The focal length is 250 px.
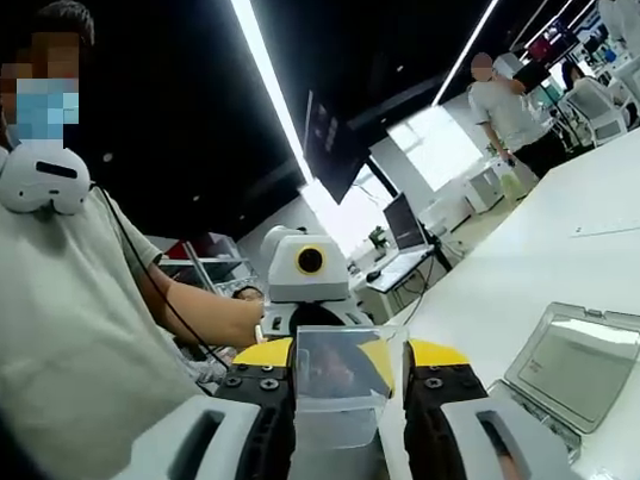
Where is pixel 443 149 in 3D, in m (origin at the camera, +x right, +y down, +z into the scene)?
(2.370, -1.745, 4.202)

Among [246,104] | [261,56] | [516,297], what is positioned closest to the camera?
[516,297]

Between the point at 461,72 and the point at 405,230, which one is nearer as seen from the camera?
the point at 405,230

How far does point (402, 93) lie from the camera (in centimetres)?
361.5

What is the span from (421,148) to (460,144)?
2.768 feet

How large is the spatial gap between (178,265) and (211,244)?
127.5 centimetres

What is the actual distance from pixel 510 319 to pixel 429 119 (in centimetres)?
502.9

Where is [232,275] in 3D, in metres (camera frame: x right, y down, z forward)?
(-1.112, 0.459, 3.058)

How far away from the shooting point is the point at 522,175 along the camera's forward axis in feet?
8.827

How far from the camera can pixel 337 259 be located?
23.6cm

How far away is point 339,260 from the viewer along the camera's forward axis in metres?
0.237

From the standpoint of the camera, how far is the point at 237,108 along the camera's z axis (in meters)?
2.317

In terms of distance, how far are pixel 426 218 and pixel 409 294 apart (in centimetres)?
180.3

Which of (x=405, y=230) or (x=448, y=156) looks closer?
(x=405, y=230)

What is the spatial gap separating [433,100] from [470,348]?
5.256 m

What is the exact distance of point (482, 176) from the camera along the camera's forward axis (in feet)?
12.508

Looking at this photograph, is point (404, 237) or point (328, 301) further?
point (404, 237)

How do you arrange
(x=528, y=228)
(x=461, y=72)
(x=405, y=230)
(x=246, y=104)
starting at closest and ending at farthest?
1. (x=528, y=228)
2. (x=405, y=230)
3. (x=246, y=104)
4. (x=461, y=72)

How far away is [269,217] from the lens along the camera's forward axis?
4602 mm

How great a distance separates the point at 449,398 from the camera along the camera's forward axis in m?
0.058

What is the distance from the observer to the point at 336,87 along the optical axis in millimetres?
2861

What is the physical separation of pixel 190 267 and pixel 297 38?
2.419 meters

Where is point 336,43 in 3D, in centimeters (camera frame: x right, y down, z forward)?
(13.6, -219.5, 218.0)
